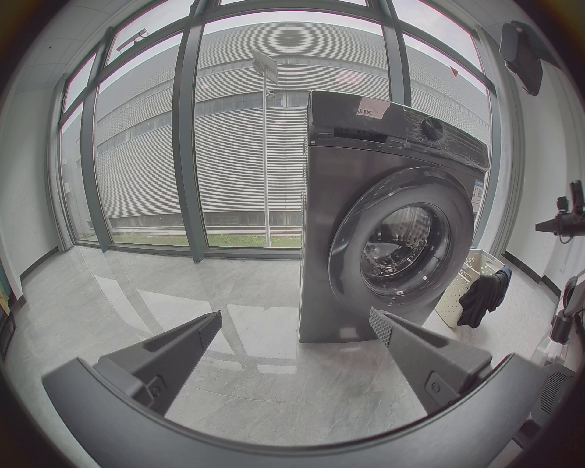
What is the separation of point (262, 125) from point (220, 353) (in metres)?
1.272

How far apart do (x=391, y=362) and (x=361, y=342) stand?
15.7 cm

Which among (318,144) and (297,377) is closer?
(318,144)

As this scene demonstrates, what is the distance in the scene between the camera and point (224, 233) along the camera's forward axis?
48.11 inches

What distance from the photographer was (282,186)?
1074 millimetres

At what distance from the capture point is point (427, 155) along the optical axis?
0.279 meters

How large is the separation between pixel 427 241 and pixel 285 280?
79.9cm

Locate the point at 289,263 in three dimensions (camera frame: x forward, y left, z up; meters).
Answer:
(1.176, 0.019, -0.226)

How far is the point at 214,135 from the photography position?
0.925m

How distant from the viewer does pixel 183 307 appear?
73.0 cm

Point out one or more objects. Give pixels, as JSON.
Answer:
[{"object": "machine", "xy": [391, 219]}]

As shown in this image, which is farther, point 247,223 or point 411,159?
point 247,223

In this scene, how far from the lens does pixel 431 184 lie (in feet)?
1.018

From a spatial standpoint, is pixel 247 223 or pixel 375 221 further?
pixel 247 223

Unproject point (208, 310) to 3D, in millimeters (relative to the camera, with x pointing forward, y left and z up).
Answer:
(740, 448, -412)

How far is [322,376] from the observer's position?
46.0cm

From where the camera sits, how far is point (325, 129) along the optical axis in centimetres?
27.9

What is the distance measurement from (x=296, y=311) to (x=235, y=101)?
135.3cm
